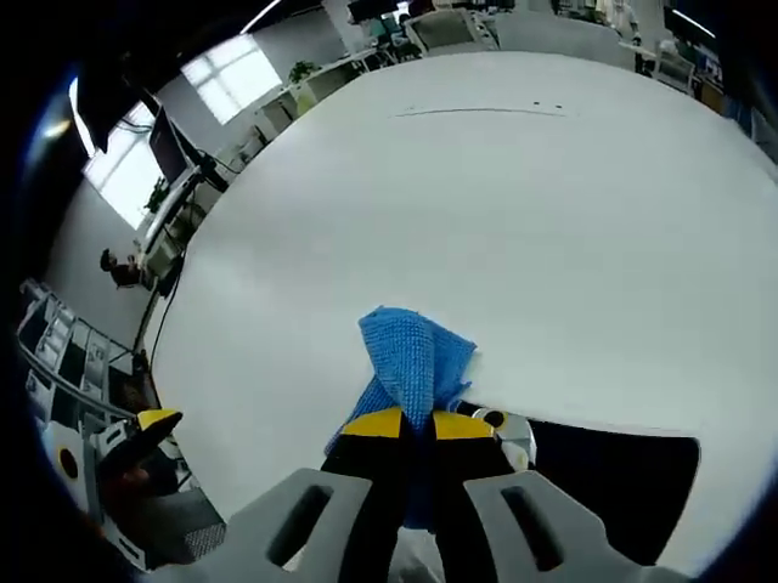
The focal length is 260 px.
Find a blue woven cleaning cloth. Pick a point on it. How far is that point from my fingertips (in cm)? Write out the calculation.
Where the fingertips would meet: pixel (425, 399), depth ≈ 12.8 cm
Blue woven cleaning cloth: pixel (419, 358), depth ≈ 10.4 cm
Forward = object depth - fingertip depth = 10.4 - 12.8 = -2.4 cm
Right of the fingertips ≈ -0.5 cm
Down from the fingertips ≈ -2.9 cm
Distance = sqrt(forward^2 + right^2 + down^2) = sqrt((-2.4)^2 + (-0.5)^2 + (-2.9)^2) = 3.8 cm
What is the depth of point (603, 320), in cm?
12.3
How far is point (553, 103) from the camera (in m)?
0.26
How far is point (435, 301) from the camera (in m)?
0.17
